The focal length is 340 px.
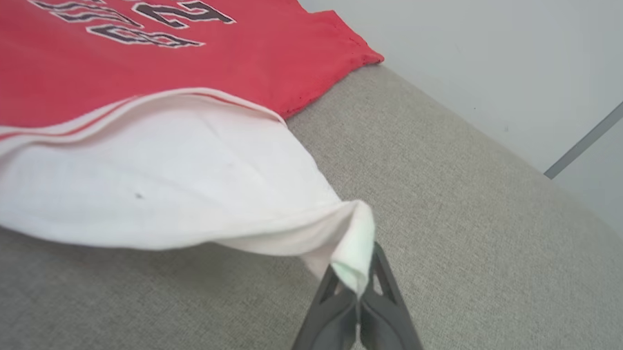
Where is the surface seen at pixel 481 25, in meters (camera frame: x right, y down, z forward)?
(0.252, -0.222, 0.504)

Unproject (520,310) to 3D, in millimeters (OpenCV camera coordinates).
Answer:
(149, 96, 216)

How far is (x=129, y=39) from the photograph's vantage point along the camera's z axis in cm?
26.1

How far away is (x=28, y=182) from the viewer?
164 mm

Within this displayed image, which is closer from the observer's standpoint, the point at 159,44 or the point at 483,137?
the point at 159,44

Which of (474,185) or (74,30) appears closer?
(74,30)

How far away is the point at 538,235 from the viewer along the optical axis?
0.284 m

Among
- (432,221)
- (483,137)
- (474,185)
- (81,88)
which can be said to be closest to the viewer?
(81,88)

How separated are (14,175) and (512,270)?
12.05 inches

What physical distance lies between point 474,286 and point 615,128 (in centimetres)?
50.8

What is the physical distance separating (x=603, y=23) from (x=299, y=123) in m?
0.454

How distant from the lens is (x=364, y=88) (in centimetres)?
34.8

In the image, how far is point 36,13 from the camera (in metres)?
0.246

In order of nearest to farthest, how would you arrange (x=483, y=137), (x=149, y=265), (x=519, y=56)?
1. (x=149, y=265)
2. (x=483, y=137)
3. (x=519, y=56)

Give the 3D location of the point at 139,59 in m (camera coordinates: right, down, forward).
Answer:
(-0.111, -0.074, 0.247)

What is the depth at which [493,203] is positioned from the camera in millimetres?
289

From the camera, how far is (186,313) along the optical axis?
6.43 inches

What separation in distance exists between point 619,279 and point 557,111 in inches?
11.59

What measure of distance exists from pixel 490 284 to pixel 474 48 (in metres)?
0.423

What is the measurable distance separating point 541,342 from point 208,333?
0.216 meters

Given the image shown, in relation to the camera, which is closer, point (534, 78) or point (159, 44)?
point (159, 44)

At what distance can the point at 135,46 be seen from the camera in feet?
0.843

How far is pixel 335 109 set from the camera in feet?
0.984
